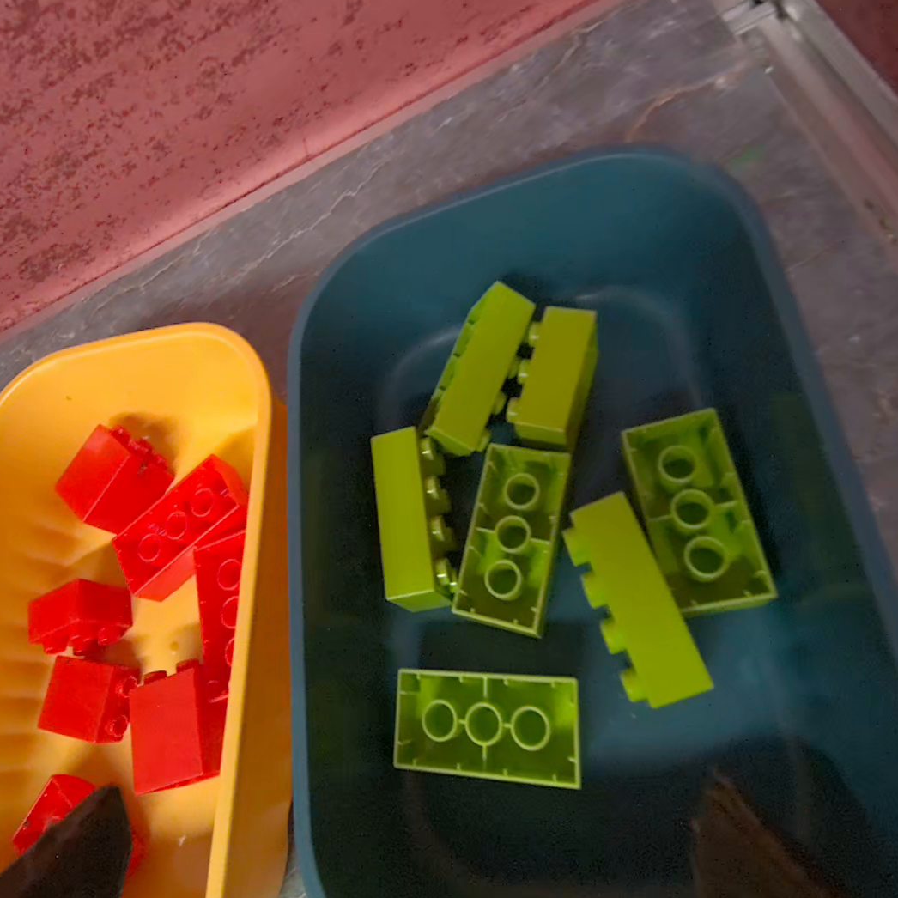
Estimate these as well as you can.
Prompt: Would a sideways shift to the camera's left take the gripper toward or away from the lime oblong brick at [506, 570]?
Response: away from

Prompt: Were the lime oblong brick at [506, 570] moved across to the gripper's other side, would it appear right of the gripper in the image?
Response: no

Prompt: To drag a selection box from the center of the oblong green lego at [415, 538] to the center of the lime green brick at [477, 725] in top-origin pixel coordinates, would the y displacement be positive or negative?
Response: positive

